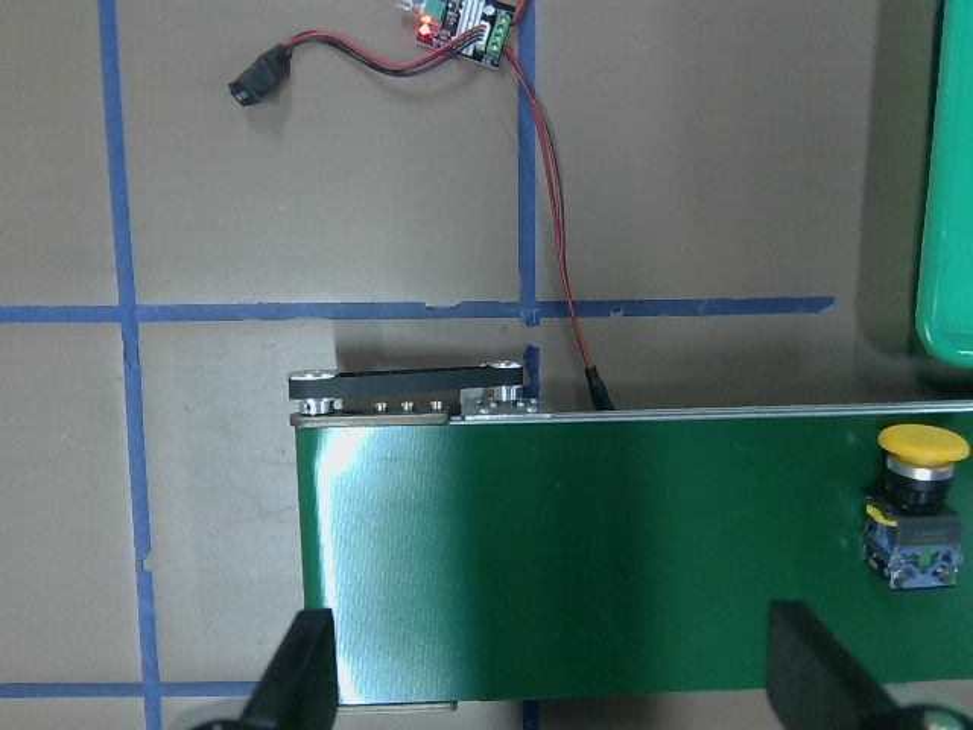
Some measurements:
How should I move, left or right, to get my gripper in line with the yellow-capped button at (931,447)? right
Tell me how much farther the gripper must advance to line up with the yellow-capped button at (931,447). 7.3 in
